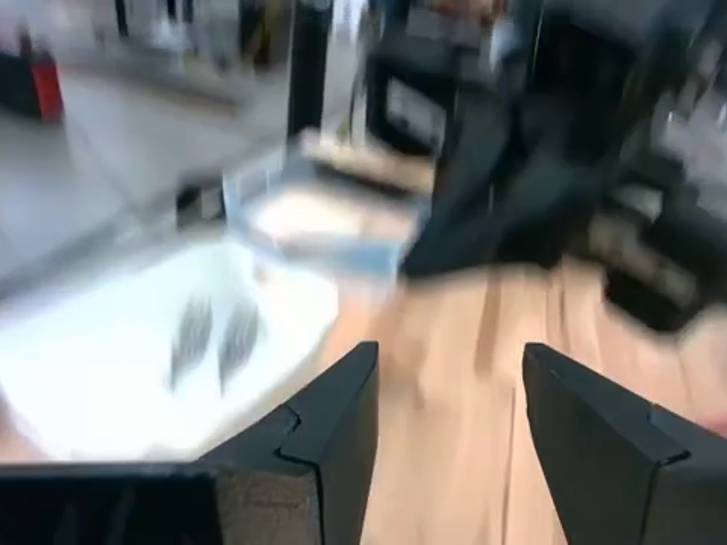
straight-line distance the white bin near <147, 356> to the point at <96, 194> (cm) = 214.6
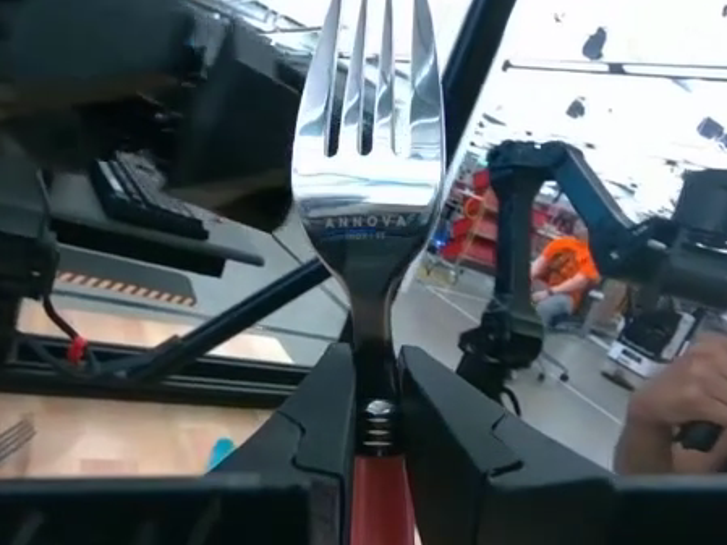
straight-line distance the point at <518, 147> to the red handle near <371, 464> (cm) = 69.8
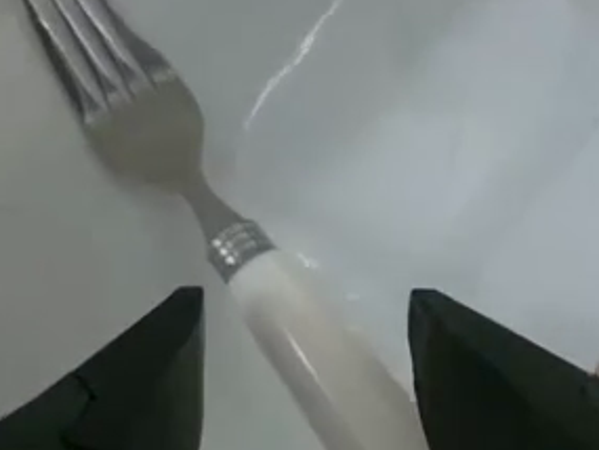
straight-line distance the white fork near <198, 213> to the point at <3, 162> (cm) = 4.4
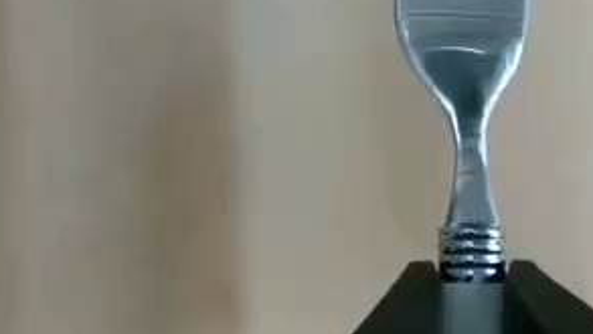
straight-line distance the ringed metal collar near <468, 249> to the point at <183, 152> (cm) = 6.8
